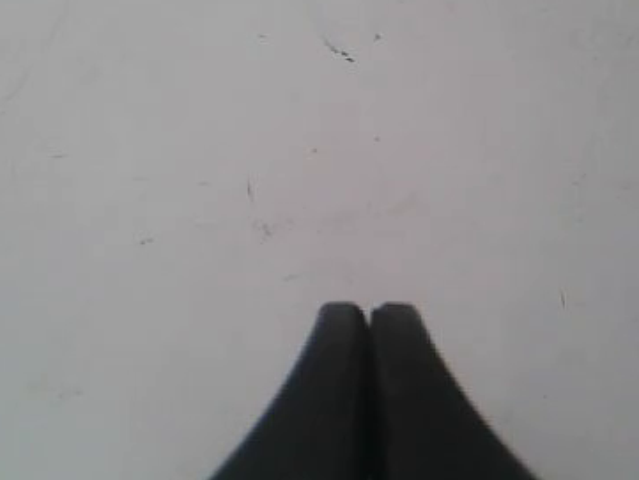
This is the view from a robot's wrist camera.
is the point at (x=248, y=38) more distant from the lens than the point at (x=206, y=434)
Yes or no?
yes
is the point at (x=369, y=105) more distant from the lens than the point at (x=464, y=425)
Yes or no?
yes
how far is it the point at (x=248, y=38) to the point at (x=464, y=425)
Round it. Use a full sentence.
From the point at (x=248, y=38) to the point at (x=464, y=425) it is 0.25 m.
The point at (x=547, y=80) is how far from the point at (x=190, y=9)? Round it. Use a full sentence.
Measured point to point, the point at (x=190, y=9) and the point at (x=547, y=80) are 0.14 m apart.
How far off is the point at (x=190, y=9) from whoever took this picture? Round it. Use a full sentence.
The depth of the point at (x=190, y=9) is 0.32 m.
Please determine how far apart the point at (x=381, y=54) and the point at (x=206, y=434) are. Round it. Use a full sentence.
The segment joining the point at (x=381, y=54) and the point at (x=206, y=434) has a length of 0.15 m.
the depth at the point at (x=547, y=80)? Round it. Use a full sentence.
The z-distance from the camera to the point at (x=547, y=80) is 0.30 m.
Depth of the point at (x=381, y=54) from the viewer? Round it. Use a full sentence.
The z-distance from the camera to the point at (x=381, y=54) is 0.31 m.
